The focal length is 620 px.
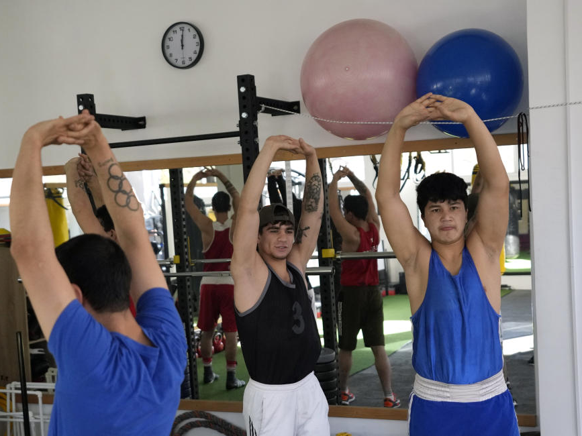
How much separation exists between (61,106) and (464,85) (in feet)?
9.60

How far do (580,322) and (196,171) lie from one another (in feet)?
9.12

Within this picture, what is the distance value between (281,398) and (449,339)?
79 cm

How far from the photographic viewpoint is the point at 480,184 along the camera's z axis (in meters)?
3.45

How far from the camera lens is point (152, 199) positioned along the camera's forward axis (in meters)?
4.95

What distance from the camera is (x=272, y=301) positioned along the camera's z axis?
2.66 m

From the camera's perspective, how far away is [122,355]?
4.33 feet

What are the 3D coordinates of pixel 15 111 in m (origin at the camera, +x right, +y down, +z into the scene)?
(-2.04, -0.79, 4.61)

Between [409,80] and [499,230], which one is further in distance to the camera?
[409,80]

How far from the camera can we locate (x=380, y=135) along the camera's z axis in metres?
3.54

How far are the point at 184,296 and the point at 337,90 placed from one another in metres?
2.19

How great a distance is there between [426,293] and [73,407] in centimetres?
143

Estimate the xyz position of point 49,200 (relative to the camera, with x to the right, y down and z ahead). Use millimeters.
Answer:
(-2023, -143, 5199)

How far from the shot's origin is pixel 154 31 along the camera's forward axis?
4.23 metres

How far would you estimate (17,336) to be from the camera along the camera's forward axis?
3634 millimetres

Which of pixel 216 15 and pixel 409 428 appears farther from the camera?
pixel 216 15

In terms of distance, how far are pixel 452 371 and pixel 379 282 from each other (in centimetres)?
246

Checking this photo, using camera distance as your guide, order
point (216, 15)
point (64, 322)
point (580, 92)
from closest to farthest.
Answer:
point (64, 322) → point (580, 92) → point (216, 15)

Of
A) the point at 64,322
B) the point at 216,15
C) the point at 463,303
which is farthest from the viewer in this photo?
the point at 216,15

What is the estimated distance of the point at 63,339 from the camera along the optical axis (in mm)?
1246

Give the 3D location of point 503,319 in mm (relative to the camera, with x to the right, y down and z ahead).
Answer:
(2074, 994, 6020)

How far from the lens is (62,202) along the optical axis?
5269 mm

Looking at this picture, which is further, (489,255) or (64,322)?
(489,255)
